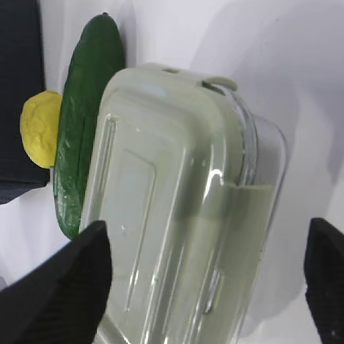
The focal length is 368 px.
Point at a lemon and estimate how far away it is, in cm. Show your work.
Position in the image: (40, 128)
Edges: (34, 163), (43, 92)
Size in the image = √((43 - 34)² + (163 - 92)²) = 72 px
Physical size ≈ 6.4 cm
Depth = focal length × physical size / size in the image = 368 × 6.4 / 72 = 32.7 cm
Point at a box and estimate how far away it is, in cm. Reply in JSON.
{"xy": [185, 211], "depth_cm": 14.1}
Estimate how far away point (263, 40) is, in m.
0.189
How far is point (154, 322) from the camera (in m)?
0.155
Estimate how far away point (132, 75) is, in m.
0.177
